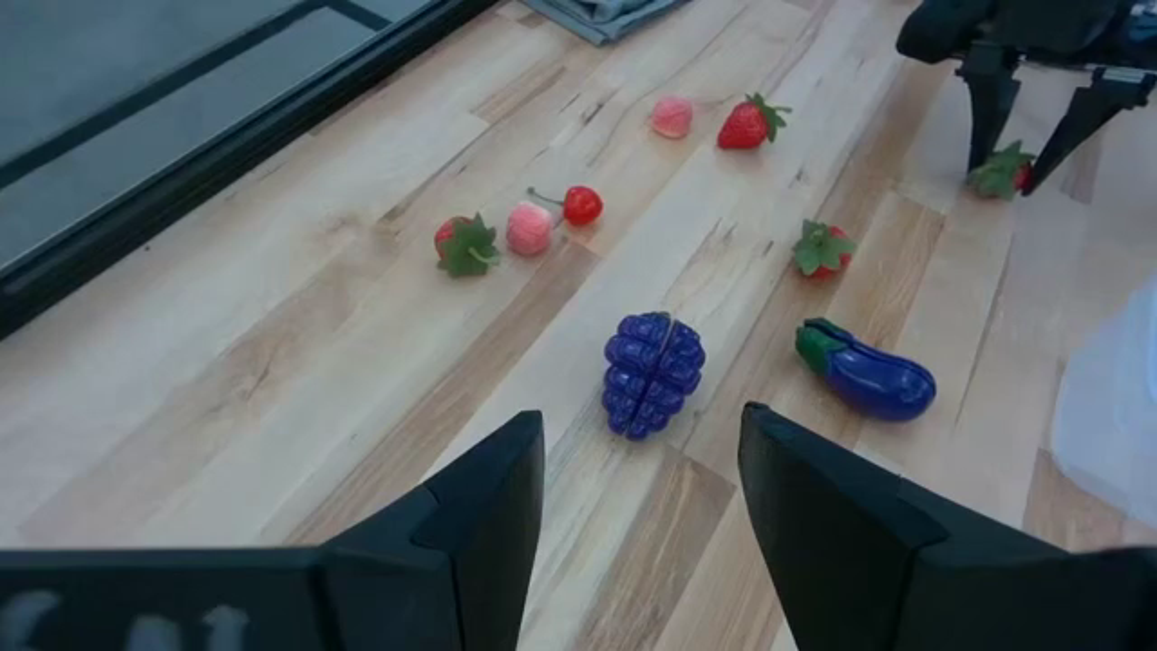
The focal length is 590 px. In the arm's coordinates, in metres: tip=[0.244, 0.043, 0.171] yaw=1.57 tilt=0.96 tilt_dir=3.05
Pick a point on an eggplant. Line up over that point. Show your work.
Eggplant: at (868, 369)
Spot straight below the gripper: (557, 608)
Error right in the image ≈ 0.156 m
Error up in the image ≈ 0.111 m
Image right, in the arm's axes = (cos(yaw), sin(yaw)) = (cos(1.57), sin(1.57)) = (0.001, 1.000)
Image up, in the arm's axes = (-sin(yaw), cos(yaw)) = (-1.000, 0.001)
Move = error right × image right + error up × image up = 0.156 × (0.001, 1.000) + 0.111 × (-1.000, 0.001) = (-0.111, 0.156) m
New position = tip + move = (0.244, 0.043) + (-0.111, 0.156) = (0.133, 0.199) m
Length of the move = √((-0.111)² + 0.156²) = 0.191 m
Lined up before the move (within 0.02 m)? 0.191 ≥ 0.02, so no
